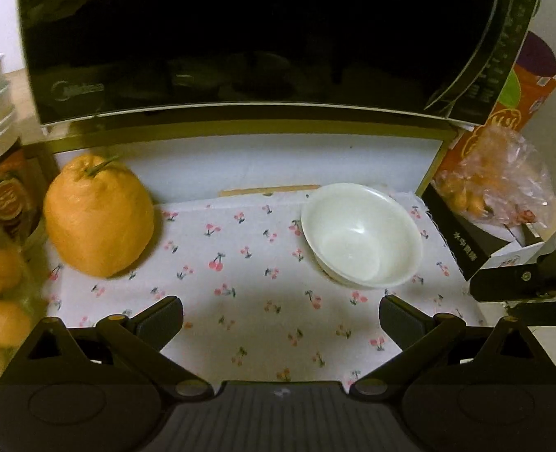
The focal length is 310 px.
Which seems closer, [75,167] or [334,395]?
[334,395]

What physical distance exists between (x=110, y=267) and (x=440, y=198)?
0.533 metres

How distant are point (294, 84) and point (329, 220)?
0.131 m

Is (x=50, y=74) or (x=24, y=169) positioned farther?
(x=24, y=169)

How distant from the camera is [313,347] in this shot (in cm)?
21.6

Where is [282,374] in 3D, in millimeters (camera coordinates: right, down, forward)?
(3, 105, 199)

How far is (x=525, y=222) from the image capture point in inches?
18.24

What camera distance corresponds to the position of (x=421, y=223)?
32.0cm

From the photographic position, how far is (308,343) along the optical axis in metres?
0.217

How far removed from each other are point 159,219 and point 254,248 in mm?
93

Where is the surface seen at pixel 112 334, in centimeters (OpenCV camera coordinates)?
(-5.0, 3.3, 7.9)

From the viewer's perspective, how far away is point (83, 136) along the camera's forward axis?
22.6 cm

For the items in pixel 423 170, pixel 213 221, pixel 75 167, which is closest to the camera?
pixel 75 167

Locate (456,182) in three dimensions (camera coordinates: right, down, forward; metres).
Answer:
(0.324, -0.079, 0.486)

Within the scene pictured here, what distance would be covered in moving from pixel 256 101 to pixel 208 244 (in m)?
0.129

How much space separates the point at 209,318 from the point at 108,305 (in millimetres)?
81

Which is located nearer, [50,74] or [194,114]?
[50,74]

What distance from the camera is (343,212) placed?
0.286 m

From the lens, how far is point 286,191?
0.325 m

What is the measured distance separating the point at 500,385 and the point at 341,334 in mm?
184

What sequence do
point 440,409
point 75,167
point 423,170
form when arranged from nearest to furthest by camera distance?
point 440,409 < point 75,167 < point 423,170

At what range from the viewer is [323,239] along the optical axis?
0.929ft

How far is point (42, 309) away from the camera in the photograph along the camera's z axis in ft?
0.604
